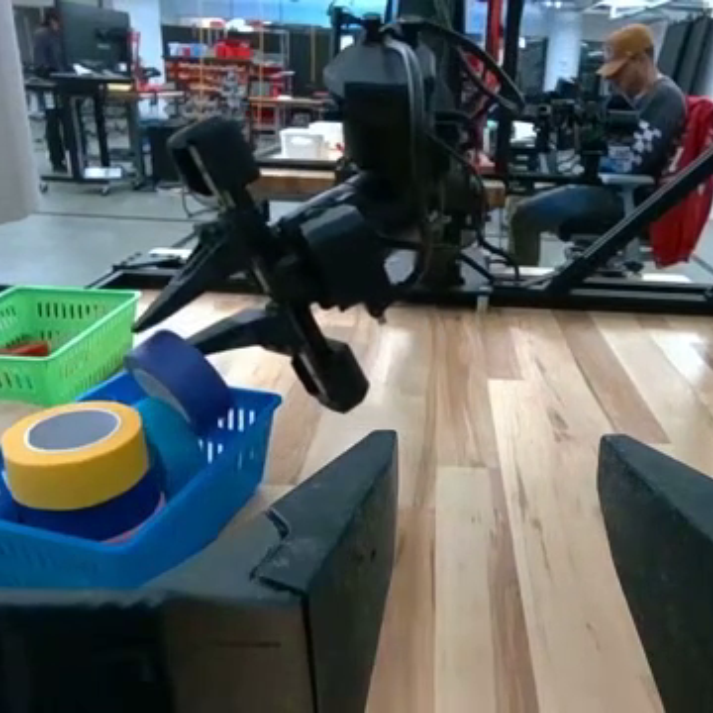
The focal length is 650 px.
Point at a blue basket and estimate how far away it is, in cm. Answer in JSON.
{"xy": [14, 555], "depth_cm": 29.1}
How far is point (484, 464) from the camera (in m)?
0.45
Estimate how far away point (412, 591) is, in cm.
32.6
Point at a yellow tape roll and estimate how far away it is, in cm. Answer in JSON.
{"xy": [76, 456], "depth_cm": 29.6}
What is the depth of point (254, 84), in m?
3.50
